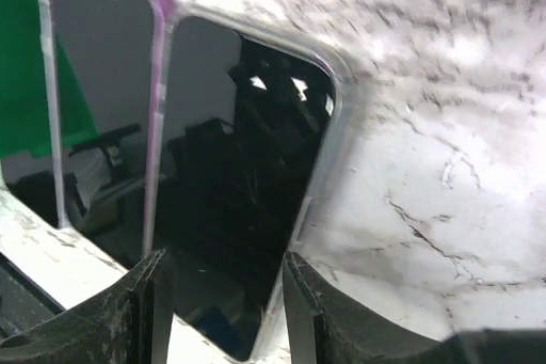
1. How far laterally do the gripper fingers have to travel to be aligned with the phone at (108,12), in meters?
left: 0.05 meters
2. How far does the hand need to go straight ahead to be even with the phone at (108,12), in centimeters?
9 centimeters
